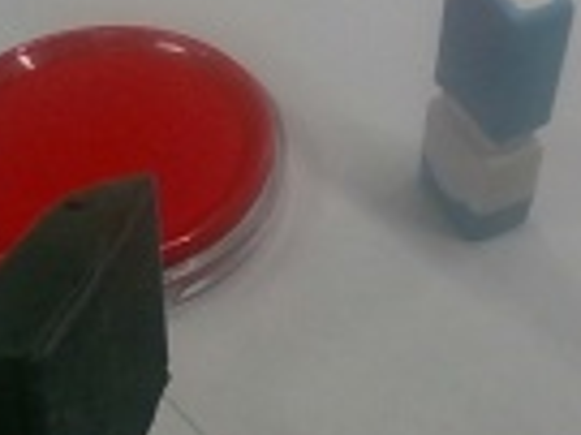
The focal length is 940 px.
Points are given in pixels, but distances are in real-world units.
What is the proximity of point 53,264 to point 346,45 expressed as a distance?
6.97 inches

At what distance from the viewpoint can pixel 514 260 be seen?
20.0cm

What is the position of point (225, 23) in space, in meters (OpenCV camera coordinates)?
(-0.017, -0.053, 0.256)

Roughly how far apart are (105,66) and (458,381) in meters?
0.11

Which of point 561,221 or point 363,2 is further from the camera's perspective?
point 363,2

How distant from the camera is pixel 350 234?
0.20 meters

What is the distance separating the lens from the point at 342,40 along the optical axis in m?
0.25

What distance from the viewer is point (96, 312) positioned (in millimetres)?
80

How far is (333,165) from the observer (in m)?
0.22

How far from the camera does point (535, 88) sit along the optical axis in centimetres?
17.3

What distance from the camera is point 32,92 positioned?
0.717 ft

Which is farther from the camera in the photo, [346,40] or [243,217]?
[346,40]

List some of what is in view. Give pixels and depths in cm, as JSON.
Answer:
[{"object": "blue-and-white stamp", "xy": [497, 92], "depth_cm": 17.4}, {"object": "red dish", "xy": [96, 157], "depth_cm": 20.6}]

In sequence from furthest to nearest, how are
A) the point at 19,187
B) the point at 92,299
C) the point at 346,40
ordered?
the point at 346,40, the point at 19,187, the point at 92,299

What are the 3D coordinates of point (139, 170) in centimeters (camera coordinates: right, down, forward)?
(-3.2, -1.0, 20.3)

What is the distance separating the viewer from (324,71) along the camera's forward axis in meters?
0.24

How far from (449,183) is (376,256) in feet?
0.07

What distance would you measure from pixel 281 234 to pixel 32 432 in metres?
0.14
